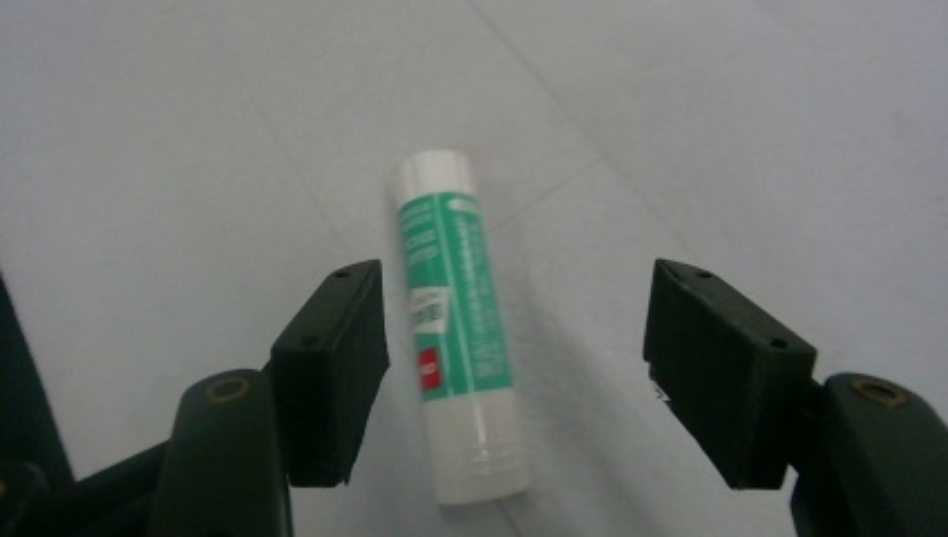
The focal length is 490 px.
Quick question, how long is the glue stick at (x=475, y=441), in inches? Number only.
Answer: 3.8
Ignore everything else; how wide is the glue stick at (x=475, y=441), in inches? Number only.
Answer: 0.9
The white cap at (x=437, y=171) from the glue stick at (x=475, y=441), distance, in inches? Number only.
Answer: 3.0
